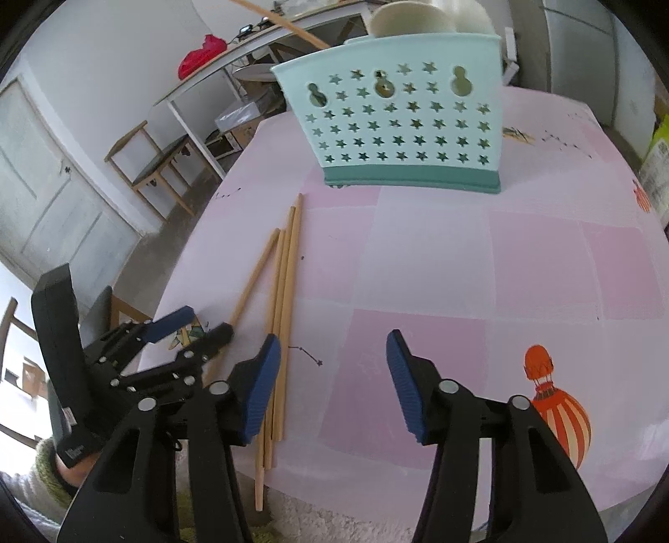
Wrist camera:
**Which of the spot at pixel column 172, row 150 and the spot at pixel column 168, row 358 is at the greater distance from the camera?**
The spot at pixel column 172, row 150

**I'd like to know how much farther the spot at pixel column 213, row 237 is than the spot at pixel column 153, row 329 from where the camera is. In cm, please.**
10.9 cm

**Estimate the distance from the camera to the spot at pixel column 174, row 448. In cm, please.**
5.8 cm

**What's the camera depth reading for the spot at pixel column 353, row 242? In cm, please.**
21.3 cm

